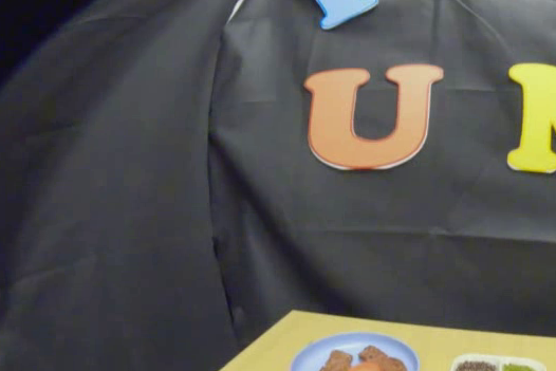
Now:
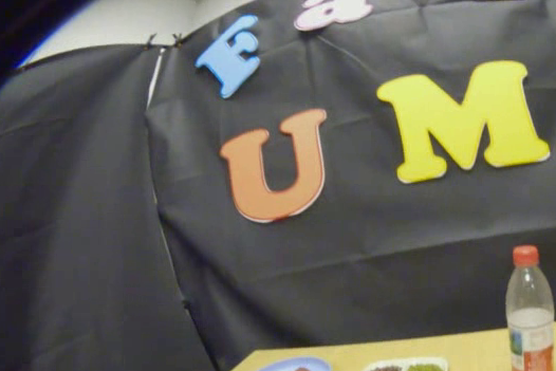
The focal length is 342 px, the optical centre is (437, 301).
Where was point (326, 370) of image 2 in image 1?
[408, 355]
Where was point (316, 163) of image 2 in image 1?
[420, 121]
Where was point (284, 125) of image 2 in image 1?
[392, 72]
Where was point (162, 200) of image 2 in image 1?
[216, 119]
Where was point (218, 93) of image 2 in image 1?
[317, 23]
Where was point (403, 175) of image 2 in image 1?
[512, 161]
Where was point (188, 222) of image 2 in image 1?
[243, 151]
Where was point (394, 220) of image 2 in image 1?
[488, 203]
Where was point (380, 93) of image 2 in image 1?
[511, 71]
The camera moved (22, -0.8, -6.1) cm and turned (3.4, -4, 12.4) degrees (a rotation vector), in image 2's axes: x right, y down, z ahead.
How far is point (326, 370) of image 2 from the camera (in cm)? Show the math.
Match in image 1: (408, 355)
Lens distortion: too large to triangulate
Estimated depth: about 58.5 cm
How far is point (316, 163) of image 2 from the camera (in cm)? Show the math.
Match in image 1: (420, 121)
Lens distortion: too large to triangulate
Estimated depth: about 74.0 cm
